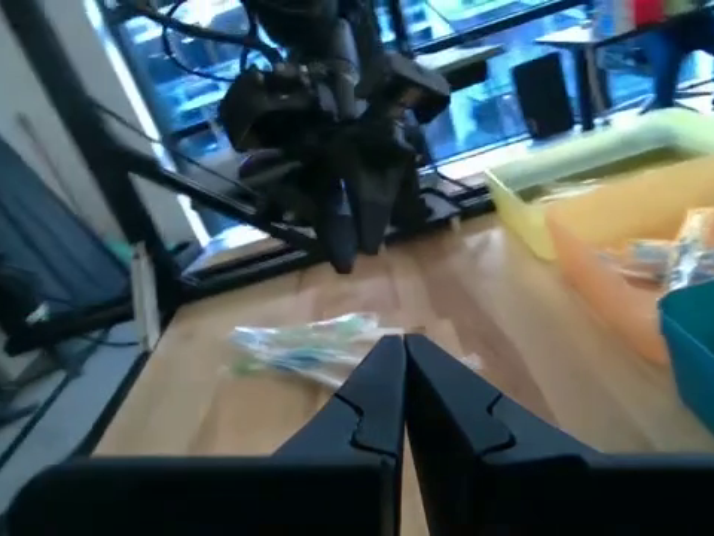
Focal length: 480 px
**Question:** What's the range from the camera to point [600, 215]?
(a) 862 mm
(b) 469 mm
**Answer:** (b)

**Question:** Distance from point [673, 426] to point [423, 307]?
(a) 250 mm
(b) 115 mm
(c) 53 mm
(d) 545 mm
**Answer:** (a)

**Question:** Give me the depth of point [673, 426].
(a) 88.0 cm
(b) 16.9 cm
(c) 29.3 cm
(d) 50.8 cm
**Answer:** (c)

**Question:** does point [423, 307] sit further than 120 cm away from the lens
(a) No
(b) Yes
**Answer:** (a)

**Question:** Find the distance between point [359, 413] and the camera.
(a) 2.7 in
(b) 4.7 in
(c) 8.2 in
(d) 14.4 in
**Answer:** (a)

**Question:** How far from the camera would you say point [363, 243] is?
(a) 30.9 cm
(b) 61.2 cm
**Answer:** (a)

